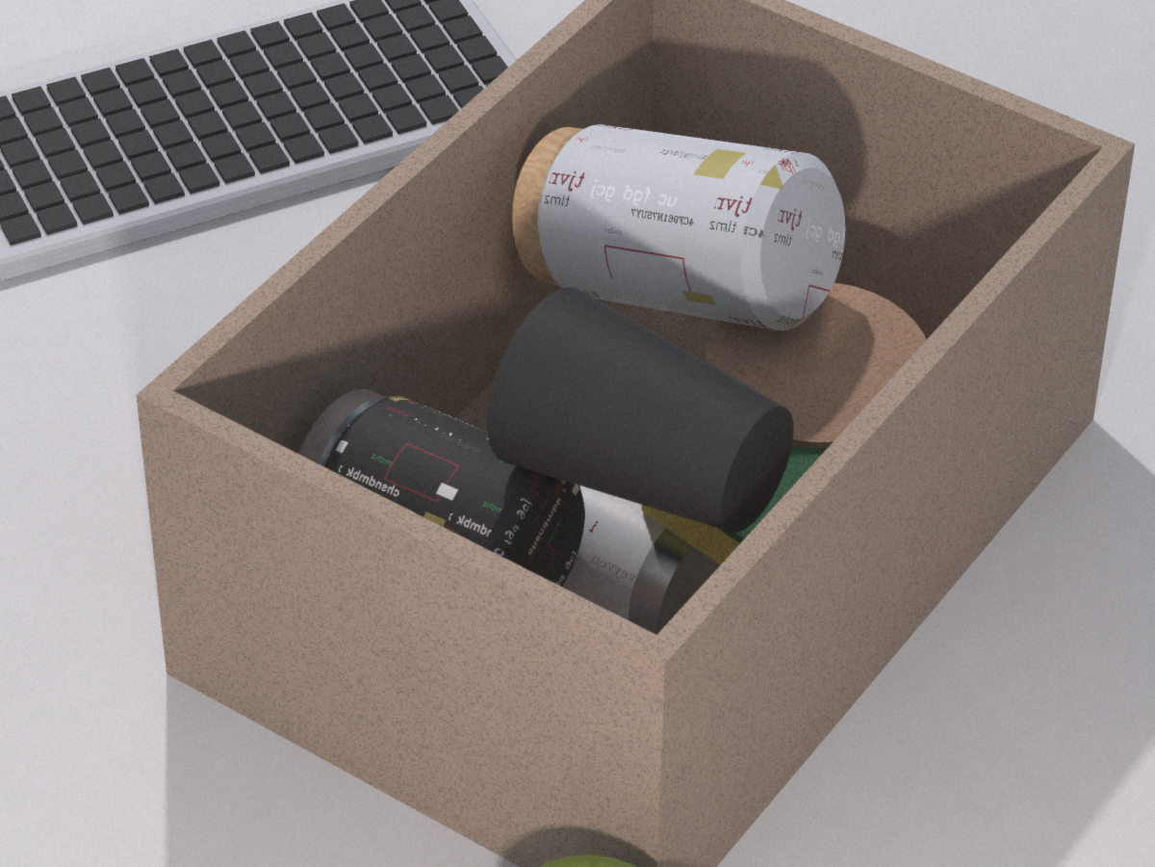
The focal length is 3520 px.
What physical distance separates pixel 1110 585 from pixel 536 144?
333mm

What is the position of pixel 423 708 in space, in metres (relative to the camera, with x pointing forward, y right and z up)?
(1.458, -0.064, -0.114)

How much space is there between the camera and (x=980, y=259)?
1.65m

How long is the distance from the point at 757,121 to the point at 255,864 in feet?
1.46

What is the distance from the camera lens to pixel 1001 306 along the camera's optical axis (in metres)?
1.50

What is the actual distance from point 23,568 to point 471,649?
0.29 m

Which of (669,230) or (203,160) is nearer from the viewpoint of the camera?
(669,230)

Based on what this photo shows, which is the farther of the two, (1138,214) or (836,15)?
(836,15)

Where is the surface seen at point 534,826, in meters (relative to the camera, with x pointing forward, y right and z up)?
(1.461, -0.018, -0.163)

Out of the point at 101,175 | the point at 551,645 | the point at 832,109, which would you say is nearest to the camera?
the point at 551,645

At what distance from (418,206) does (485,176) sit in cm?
5.4

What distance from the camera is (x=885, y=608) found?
1537 millimetres

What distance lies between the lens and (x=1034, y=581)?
5.276 ft

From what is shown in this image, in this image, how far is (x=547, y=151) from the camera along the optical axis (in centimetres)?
159.3

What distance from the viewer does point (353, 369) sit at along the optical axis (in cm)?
157.2

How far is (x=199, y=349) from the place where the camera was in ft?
4.81

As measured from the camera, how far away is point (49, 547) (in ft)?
5.31

